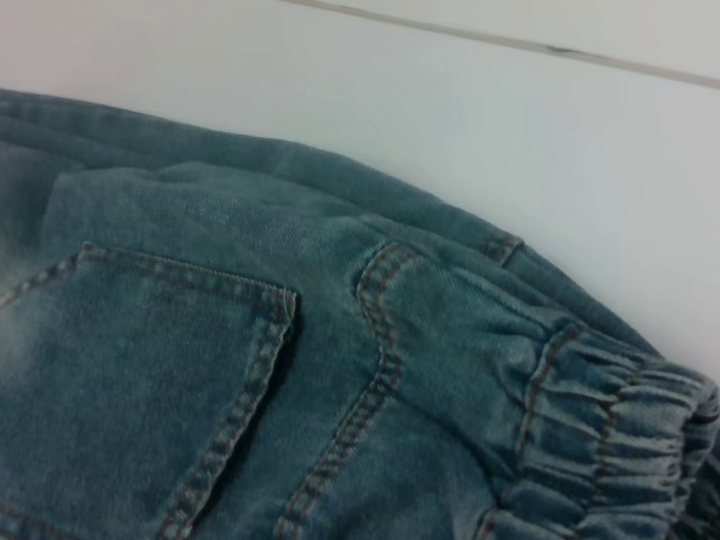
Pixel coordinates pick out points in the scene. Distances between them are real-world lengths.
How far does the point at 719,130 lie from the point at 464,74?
0.351 feet

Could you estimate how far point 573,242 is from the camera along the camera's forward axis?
27.9 centimetres

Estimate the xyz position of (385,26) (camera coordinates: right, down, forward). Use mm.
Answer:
(12, -118, 357)

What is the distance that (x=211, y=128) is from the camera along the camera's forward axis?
352 millimetres

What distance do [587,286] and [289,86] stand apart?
0.17 m

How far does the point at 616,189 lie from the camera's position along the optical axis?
0.28 meters

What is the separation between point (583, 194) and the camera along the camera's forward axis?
28.8 cm

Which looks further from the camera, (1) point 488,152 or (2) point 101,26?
(2) point 101,26

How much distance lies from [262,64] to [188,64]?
1.64 inches

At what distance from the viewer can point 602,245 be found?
276 mm

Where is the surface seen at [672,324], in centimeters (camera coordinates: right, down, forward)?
(10.7, 1.9, 25.6)

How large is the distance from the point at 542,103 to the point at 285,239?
124 mm

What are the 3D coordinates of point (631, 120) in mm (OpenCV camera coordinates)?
(109, -60, 299)

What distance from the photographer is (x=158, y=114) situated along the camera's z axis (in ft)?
1.20

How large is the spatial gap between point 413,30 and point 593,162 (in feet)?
0.37

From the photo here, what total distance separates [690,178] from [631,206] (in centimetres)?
2.4

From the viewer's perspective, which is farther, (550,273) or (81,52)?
(81,52)

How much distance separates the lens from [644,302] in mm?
262

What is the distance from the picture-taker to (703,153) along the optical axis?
0.28m

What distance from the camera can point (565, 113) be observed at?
308mm

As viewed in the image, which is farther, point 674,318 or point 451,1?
point 451,1
